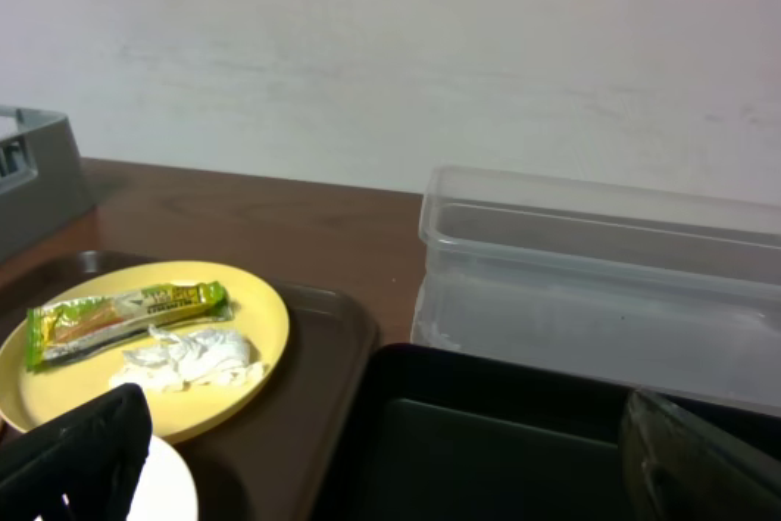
Taking the yellow plate at (x=259, y=318) as reference, the wrapper at (x=125, y=315) appears on the left side in the photo.
For horizontal centring in the image, the white scrap at (x=191, y=356) has to move to the right.
